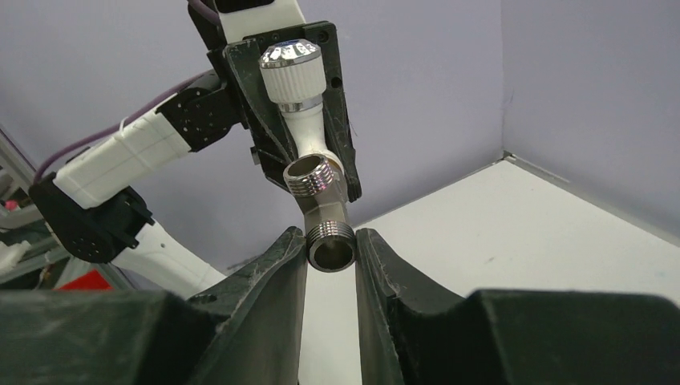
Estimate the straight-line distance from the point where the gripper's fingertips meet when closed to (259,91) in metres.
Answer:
0.13

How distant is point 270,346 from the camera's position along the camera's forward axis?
0.07 m

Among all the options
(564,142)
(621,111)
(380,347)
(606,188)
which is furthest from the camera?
(564,142)

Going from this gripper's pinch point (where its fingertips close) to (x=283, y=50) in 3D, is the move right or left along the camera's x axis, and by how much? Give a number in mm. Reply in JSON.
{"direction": "left", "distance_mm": 29}

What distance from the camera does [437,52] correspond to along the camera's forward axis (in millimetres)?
782

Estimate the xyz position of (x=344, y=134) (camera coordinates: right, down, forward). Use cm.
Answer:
(0.5, -3.8, 23.2)

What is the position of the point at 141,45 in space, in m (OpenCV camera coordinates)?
(-0.335, -0.249, 0.585)

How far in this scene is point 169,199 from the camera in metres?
0.74

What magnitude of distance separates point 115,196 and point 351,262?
42.3 cm

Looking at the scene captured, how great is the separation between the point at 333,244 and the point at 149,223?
1.405 feet

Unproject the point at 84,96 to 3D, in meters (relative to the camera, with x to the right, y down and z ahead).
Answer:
(-0.439, -0.164, 0.594)

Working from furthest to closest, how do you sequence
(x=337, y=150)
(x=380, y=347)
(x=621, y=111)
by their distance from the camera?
(x=621, y=111)
(x=337, y=150)
(x=380, y=347)

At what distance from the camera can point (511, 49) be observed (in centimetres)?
80.7

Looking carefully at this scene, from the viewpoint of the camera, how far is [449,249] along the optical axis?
2.399 ft

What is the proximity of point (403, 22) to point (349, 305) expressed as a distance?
59.4 centimetres

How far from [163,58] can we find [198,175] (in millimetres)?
240

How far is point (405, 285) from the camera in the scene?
82 millimetres

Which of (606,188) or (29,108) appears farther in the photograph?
(606,188)

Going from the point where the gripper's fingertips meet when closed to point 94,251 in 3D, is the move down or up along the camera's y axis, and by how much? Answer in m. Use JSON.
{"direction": "down", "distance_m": 0.059}

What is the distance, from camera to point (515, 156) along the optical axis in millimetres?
957

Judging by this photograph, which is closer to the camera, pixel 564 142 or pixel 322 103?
pixel 322 103

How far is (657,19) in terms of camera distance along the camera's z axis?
52.3cm

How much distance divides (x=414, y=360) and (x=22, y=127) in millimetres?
777

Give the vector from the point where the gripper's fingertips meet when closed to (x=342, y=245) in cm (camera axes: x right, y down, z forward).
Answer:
(0.5, 0.4, -0.9)

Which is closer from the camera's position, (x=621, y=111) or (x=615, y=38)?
(x=615, y=38)

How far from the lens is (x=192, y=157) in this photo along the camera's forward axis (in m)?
0.72

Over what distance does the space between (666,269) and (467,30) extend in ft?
1.95
